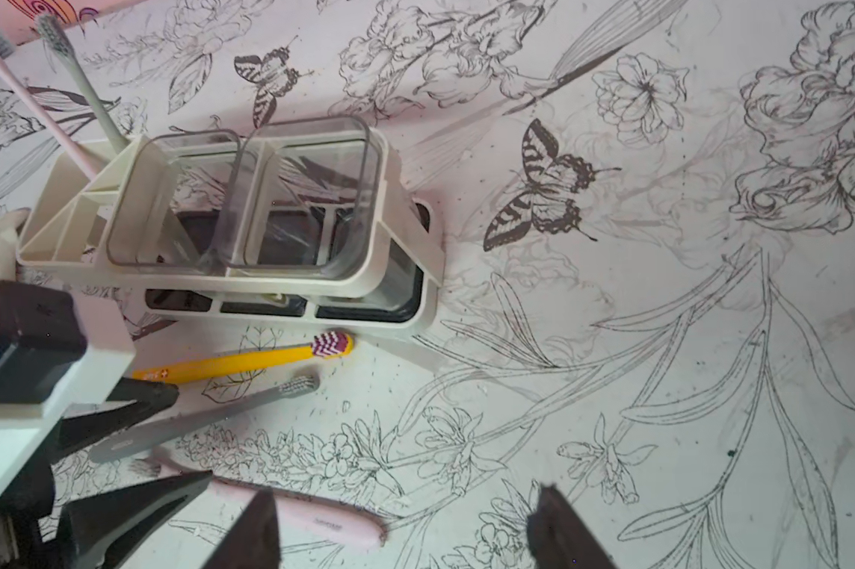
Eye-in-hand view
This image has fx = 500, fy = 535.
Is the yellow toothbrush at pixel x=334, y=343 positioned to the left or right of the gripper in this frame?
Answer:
Left.
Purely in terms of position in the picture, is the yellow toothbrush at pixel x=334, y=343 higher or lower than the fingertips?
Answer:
Higher.
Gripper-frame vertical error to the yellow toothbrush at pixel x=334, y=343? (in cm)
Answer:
Down: 11.2 centimetres.
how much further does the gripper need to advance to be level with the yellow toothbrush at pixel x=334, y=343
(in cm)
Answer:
19.3 centimetres.
